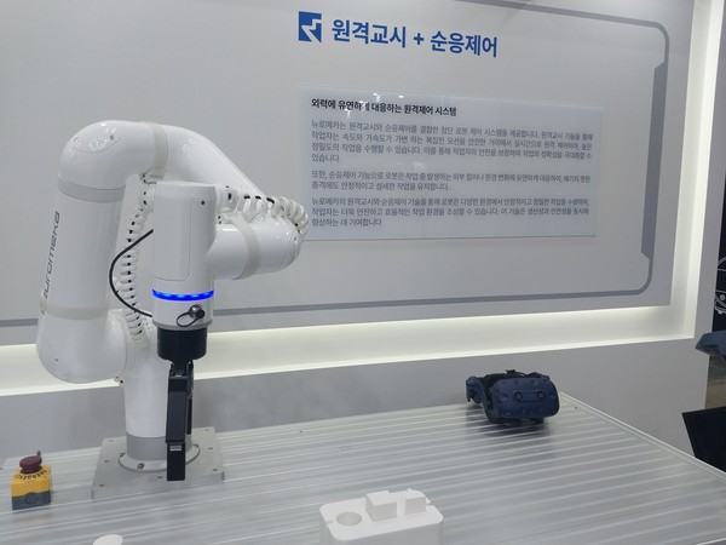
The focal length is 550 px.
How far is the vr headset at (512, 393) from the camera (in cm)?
168.5
